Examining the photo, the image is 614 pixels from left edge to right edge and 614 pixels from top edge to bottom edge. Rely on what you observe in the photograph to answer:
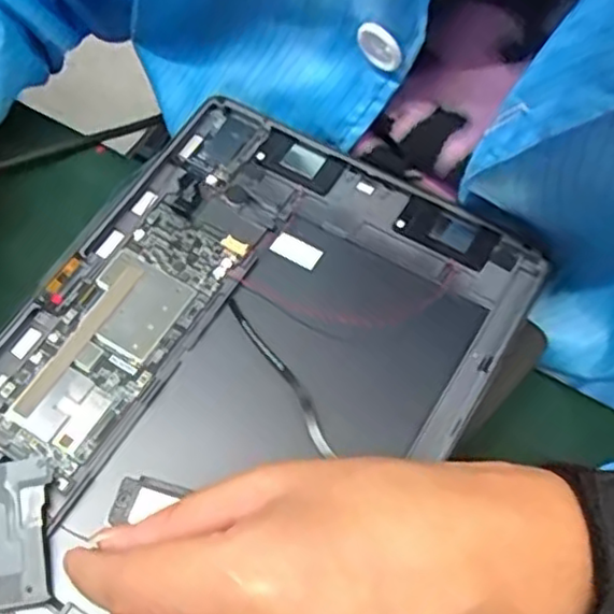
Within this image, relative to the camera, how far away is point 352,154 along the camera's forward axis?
31.8cm

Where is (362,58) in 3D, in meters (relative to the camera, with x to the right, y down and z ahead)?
(0.021, -0.097, 0.296)

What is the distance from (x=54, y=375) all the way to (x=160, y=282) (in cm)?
5.7

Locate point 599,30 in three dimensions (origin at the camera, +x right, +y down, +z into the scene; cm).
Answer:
(7.5, -7.0, 20.3)

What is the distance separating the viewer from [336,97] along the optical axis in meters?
0.310

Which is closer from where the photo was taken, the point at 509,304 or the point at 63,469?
the point at 63,469

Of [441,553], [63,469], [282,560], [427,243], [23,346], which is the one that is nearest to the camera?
[282,560]

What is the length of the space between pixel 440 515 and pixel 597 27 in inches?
5.34

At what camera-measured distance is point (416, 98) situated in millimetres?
295

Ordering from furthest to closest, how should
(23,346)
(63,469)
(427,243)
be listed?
(427,243)
(23,346)
(63,469)

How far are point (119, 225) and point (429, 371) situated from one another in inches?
5.60

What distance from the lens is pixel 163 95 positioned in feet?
1.191

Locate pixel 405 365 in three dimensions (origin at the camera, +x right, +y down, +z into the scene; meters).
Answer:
(0.038, 0.024, 0.279)

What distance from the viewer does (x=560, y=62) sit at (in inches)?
8.51

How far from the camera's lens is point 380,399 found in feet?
0.888

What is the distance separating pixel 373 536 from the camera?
18.4cm

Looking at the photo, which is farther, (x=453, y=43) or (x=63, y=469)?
(x=453, y=43)

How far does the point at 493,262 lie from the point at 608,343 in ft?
0.175

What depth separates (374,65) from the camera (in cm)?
29.2

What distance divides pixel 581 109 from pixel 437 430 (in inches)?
4.44

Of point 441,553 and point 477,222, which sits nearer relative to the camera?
point 441,553

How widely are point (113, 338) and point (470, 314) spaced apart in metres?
0.141

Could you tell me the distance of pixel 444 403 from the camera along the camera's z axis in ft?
0.873
